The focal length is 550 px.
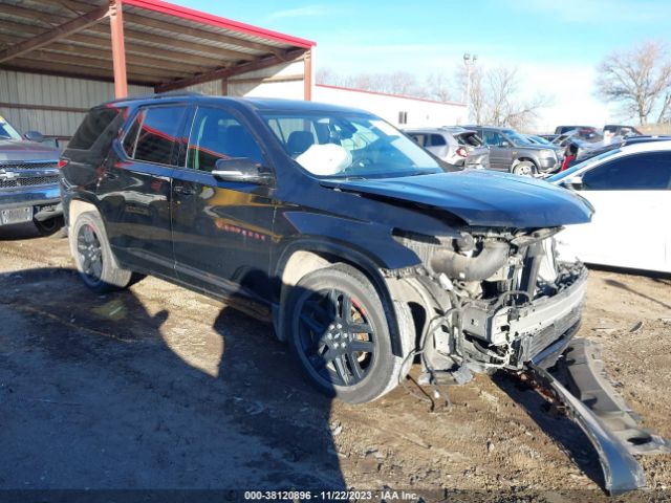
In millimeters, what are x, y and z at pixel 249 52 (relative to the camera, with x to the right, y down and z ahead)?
(-2638, -6060, 16875)

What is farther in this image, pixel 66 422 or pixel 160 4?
pixel 160 4

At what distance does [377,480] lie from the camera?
2832 mm

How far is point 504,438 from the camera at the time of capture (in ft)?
10.6

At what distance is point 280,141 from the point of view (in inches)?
152

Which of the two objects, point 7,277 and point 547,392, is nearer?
point 547,392

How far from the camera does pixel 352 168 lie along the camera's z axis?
13.0 feet

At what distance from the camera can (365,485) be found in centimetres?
279

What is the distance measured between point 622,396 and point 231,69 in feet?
56.8

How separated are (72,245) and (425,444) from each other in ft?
14.4

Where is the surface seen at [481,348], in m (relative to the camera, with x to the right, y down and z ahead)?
(0.84, 0.56, 3.17)

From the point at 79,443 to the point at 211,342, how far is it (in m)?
1.53

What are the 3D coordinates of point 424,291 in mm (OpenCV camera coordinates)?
(507, 231, 3168)

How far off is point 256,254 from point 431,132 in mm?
12868

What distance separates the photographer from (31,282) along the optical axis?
20.3 feet

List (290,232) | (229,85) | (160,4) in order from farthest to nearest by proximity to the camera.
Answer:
(229,85)
(160,4)
(290,232)

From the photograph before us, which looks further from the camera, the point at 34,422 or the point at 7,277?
the point at 7,277

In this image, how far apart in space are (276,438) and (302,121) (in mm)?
2319

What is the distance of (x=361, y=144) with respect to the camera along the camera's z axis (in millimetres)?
4320

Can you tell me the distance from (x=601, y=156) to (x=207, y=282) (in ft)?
16.6

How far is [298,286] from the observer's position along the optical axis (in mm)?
3635

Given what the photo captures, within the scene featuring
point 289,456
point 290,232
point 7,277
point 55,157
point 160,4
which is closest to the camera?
point 289,456

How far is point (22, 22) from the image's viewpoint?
1400 cm
